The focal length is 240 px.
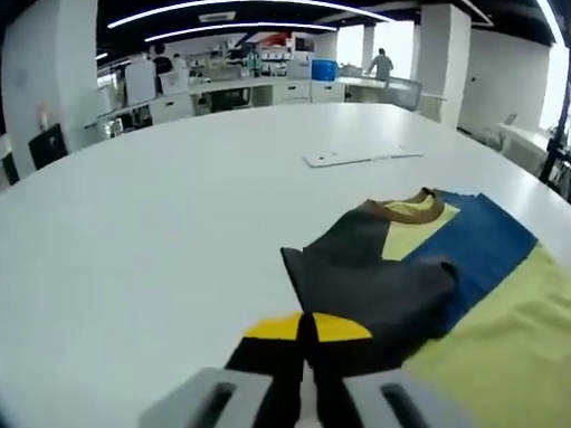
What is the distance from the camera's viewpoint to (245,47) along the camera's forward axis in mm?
4687

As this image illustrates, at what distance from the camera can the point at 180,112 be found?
186.7 cm

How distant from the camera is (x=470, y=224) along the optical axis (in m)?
0.260

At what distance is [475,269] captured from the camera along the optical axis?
20.0 centimetres

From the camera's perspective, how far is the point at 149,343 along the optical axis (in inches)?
6.23

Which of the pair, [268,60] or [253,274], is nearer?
[253,274]

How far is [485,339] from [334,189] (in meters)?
0.286

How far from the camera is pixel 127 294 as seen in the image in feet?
0.652

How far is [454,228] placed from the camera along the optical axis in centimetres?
25.6

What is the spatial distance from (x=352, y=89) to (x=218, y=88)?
1.778 metres

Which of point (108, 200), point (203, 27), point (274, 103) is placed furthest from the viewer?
point (203, 27)

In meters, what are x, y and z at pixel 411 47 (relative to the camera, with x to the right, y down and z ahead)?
(2.645, -3.663, 3.633)

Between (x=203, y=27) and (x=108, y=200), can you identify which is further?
(x=203, y=27)

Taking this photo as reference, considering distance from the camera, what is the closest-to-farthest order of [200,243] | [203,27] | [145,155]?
[200,243] → [145,155] → [203,27]

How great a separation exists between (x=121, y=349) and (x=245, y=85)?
2.405 meters

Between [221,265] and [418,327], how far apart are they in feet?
0.641

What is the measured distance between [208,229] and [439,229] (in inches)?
11.60

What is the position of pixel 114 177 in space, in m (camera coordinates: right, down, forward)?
(-0.401, -0.086, 0.441)

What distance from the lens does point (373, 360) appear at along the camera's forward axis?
6.7cm

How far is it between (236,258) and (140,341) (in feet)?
0.435

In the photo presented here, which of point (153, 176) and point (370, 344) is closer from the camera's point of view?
point (370, 344)

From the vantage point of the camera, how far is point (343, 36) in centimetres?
526.5

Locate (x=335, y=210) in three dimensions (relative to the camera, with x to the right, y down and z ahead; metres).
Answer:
(0.066, -0.005, 0.305)
